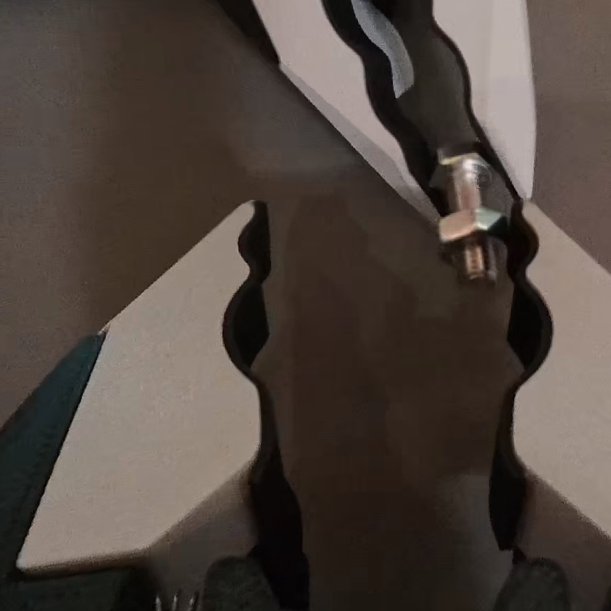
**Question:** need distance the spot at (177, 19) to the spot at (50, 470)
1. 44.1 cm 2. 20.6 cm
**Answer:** 2

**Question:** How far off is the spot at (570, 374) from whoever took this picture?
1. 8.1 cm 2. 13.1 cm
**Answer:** 1

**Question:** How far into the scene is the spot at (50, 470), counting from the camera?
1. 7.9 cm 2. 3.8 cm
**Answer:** 1

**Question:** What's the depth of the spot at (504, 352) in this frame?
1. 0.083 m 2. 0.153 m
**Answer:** 2

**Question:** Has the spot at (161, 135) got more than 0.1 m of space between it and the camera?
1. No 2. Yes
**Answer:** 2

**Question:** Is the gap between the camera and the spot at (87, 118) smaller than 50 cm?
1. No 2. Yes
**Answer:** 2

